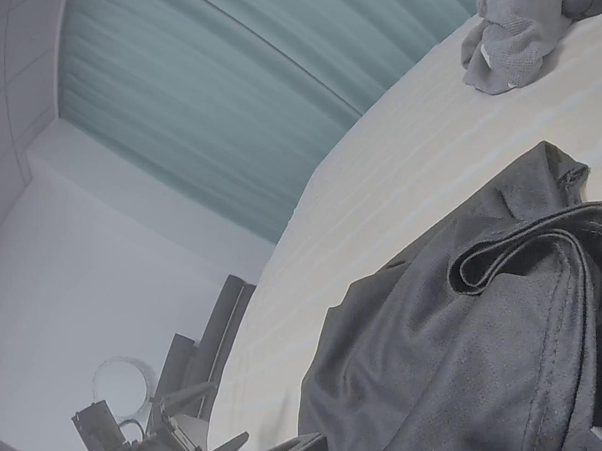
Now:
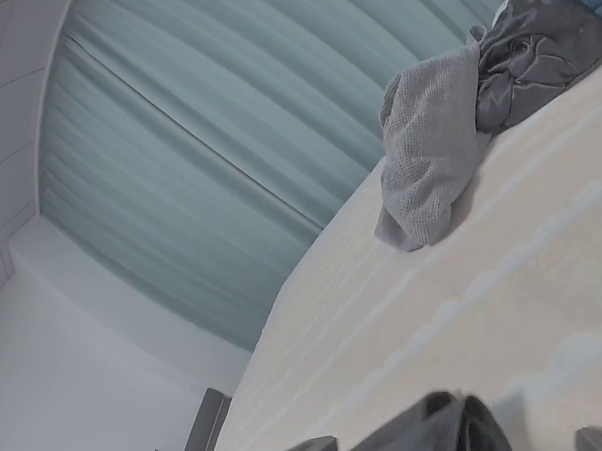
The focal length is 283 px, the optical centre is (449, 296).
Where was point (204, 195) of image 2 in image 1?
[239, 81]
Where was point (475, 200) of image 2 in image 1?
[560, 59]
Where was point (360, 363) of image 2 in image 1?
[453, 166]
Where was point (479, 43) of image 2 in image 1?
out of view
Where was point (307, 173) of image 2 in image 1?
[350, 60]
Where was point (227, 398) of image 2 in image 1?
[248, 284]
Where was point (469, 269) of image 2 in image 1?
[562, 93]
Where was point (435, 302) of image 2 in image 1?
[532, 113]
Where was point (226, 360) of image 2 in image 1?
[249, 249]
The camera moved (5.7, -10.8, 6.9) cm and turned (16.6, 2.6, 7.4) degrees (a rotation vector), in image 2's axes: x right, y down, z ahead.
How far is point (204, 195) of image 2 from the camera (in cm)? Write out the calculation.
Match in image 1: (239, 81)
Lens distortion: too large to triangulate
Estimated depth ≈ 128.2 cm
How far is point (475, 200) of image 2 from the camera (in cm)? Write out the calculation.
Match in image 1: (560, 59)
Lens distortion: too large to triangulate
Estimated depth ≈ 24.1 cm
